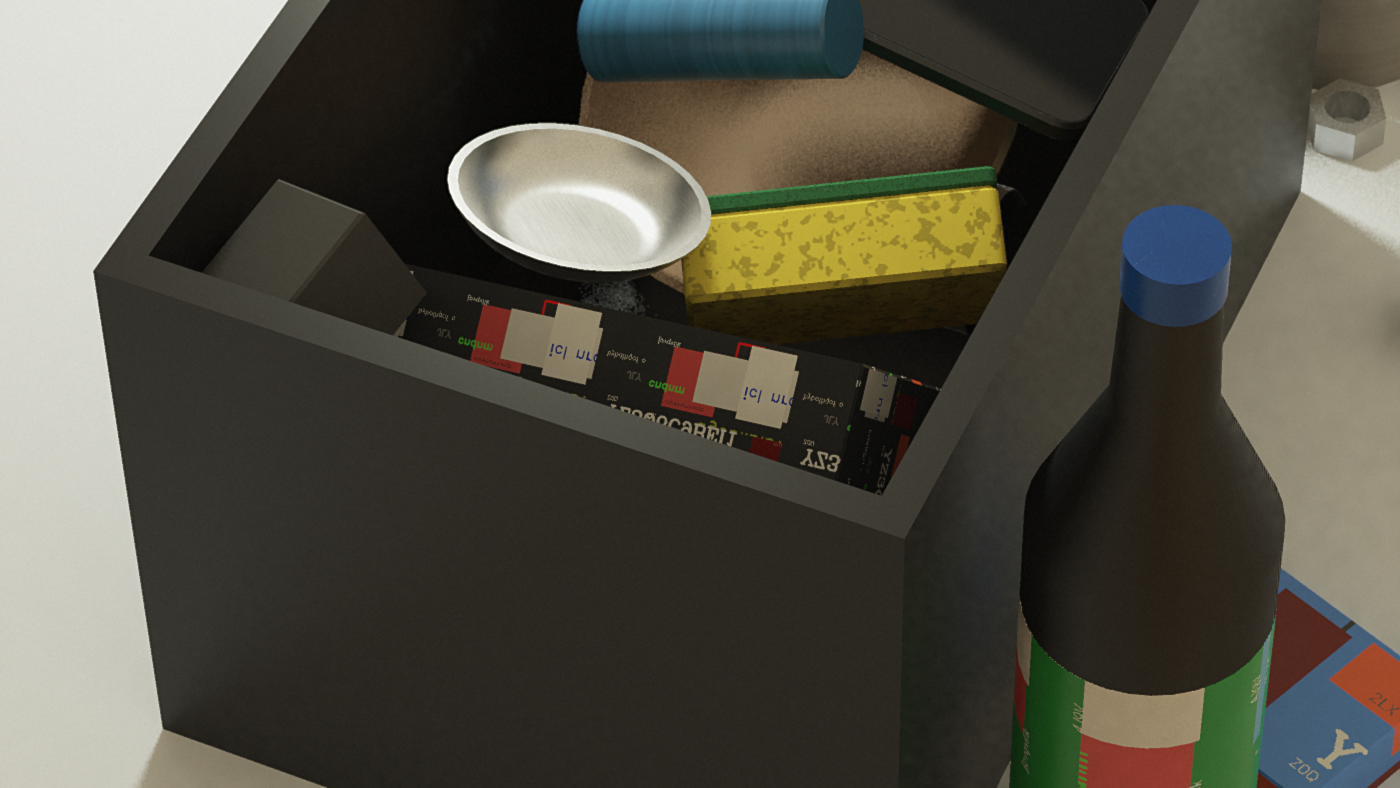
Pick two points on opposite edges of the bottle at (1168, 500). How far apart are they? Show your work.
Physical size ≈ 7.4 cm
Edge pixels: (1027, 492), (1283, 507)
Size in the image = √((1283 − 1027)² + (507 − 492)²) = 256 px
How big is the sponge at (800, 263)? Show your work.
Physical size ≈ 10.1 cm
Edge pixels: (683, 276), (1003, 242)
Size in the image = √((1003 − 683)² + (276 − 242)²) = 322 px
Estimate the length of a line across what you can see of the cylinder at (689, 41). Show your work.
Physical size ≈ 9.4 cm
Edge pixels: (578, 41), (862, 41)
Size in the image = 862 − 578 = 284 px
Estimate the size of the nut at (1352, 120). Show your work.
Physical size ≈ 2.8 cm
Edge pixels: (1309, 115), (1385, 124)
Size in the image = √((1385 − 1309)² + (124 − 115)²) = 77 px
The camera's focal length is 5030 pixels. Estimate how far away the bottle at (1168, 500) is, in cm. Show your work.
Distance = focal length × physical size ÷ size in the image = 5030 × 7.4 ÷ 256 = 145.4 cm
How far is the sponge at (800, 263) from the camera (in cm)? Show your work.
Distance = focal length × physical size ÷ size in the image = 5030 × 10.1 ÷ 322 = 157.8 cm
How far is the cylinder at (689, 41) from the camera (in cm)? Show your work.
Distance = focal length × physical size ÷ size in the image = 5030 × 9.4 ÷ 284 = 166.5 cm
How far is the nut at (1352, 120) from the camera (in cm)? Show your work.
Distance = focal length × physical size ÷ size in the image = 5030 × 2.8 ÷ 77 = 182.9 cm
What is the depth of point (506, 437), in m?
1.46
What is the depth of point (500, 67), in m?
1.73
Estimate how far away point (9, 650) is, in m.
1.67
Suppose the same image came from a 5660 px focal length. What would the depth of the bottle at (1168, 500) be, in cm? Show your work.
Distance = focal length × physical size ÷ size in the image = 5660 × 7.4 ÷ 256 = 163.6 cm
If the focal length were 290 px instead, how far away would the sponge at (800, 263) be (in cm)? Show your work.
Distance = focal length × physical size ÷ size in the image = 290 × 10.1 ÷ 322 = 9.1 cm
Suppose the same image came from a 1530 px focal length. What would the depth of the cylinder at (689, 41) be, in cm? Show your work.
Distance = focal length × physical size ÷ size in the image = 1530 × 9.4 ÷ 284 = 50.6 cm
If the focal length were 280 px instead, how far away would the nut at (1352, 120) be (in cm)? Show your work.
Distance = focal length × physical size ÷ size in the image = 280 × 2.8 ÷ 77 = 10.2 cm
